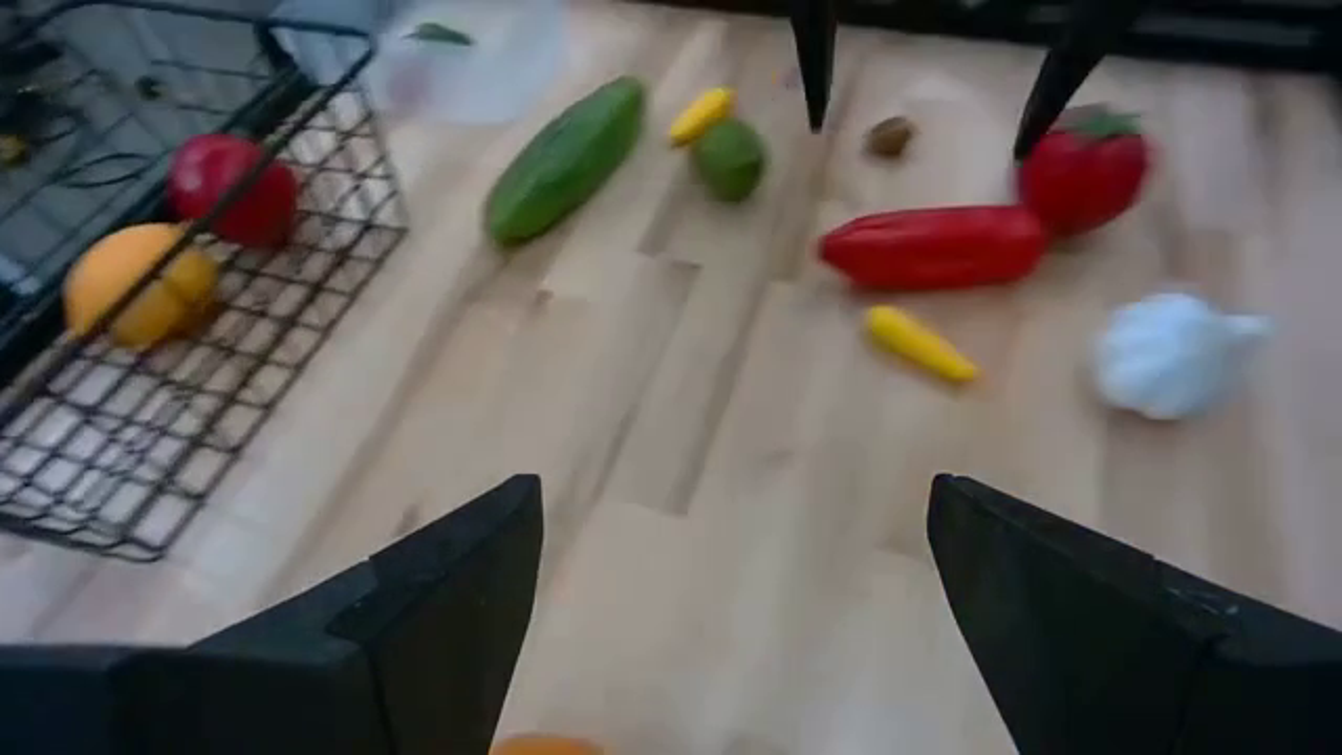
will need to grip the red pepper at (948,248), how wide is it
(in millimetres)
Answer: Roughly 42 mm.
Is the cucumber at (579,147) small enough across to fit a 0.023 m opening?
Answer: No.
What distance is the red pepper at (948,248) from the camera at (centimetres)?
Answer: Its depth is about 36.7 cm.
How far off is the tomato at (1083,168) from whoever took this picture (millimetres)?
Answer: The depth is 358 mm.
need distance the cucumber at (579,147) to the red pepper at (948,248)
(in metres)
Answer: Approximately 0.230 m.
